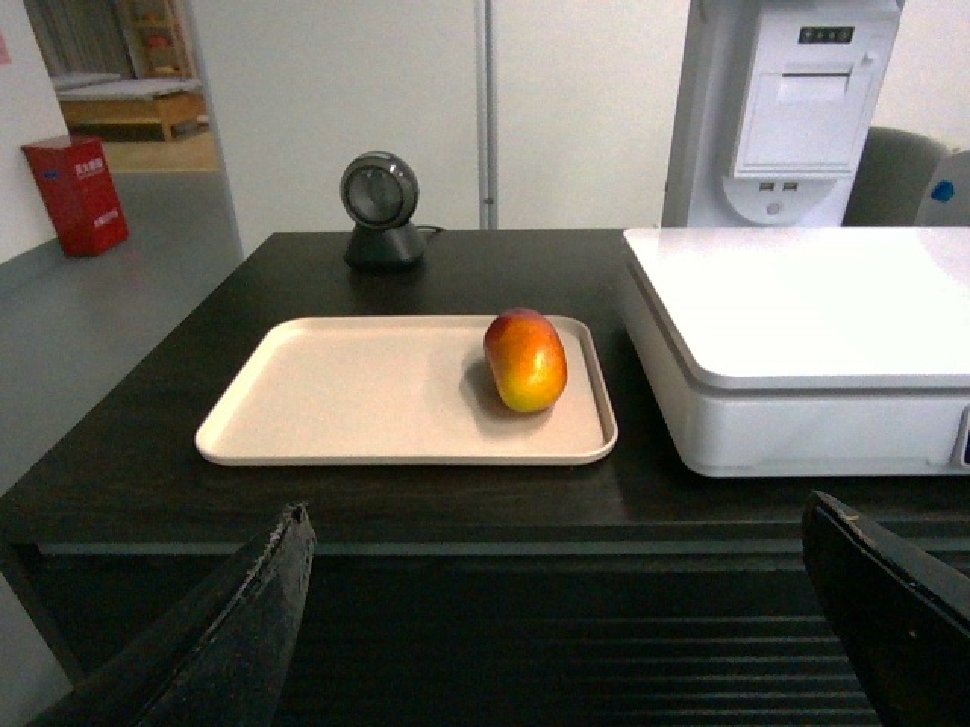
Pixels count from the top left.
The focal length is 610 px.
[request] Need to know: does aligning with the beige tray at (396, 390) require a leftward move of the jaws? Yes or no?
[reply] yes
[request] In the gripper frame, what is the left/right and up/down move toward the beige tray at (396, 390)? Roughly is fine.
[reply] left: 9 centimeters / down: 20 centimeters
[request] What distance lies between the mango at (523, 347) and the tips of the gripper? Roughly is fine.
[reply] 36 centimeters
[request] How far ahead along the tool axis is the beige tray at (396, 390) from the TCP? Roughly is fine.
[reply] 35 centimeters
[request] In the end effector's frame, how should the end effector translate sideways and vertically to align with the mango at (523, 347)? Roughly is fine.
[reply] right: 1 centimeter / down: 14 centimeters
